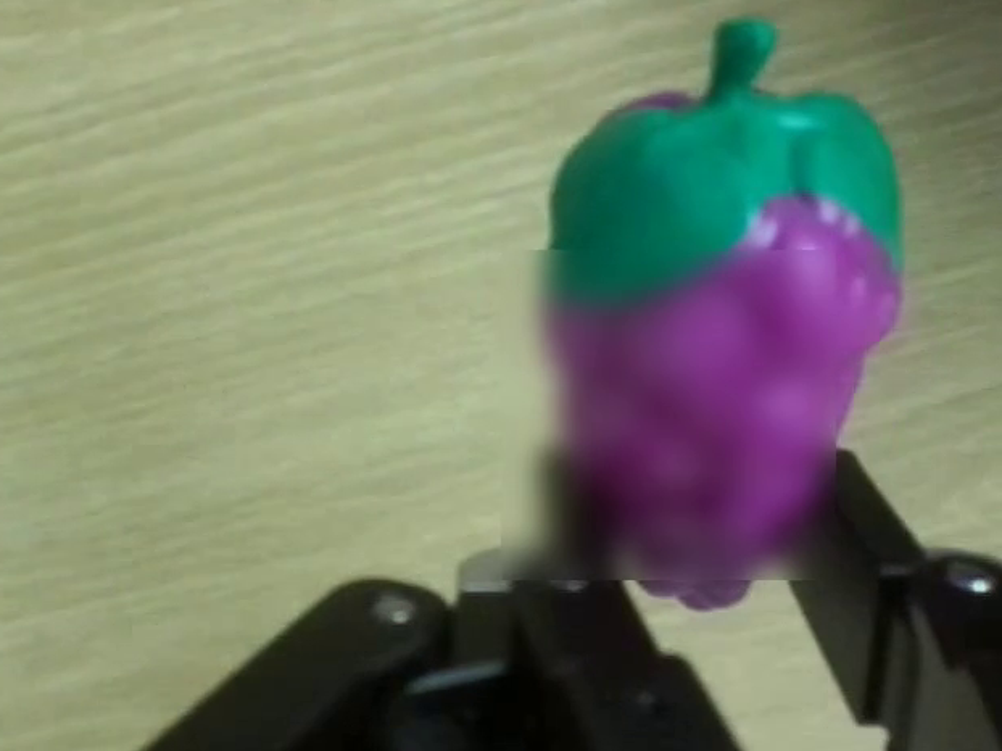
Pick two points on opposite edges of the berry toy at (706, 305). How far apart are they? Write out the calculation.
True size ≈ 4.0 cm
Edges: (551, 237), (862, 374)
Size in the image = √((862 − 551)² + (374 − 237)²) = 340 px
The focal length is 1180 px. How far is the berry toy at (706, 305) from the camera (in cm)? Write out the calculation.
Distance = focal length × true size / size in the image = 1180 × 4.0 / 340 = 13.9 cm
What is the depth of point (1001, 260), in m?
0.267
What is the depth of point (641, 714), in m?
0.097
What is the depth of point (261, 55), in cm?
24.4
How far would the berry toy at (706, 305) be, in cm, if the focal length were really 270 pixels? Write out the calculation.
Distance = focal length × true size / size in the image = 270 × 4.0 / 340 = 3.2 cm
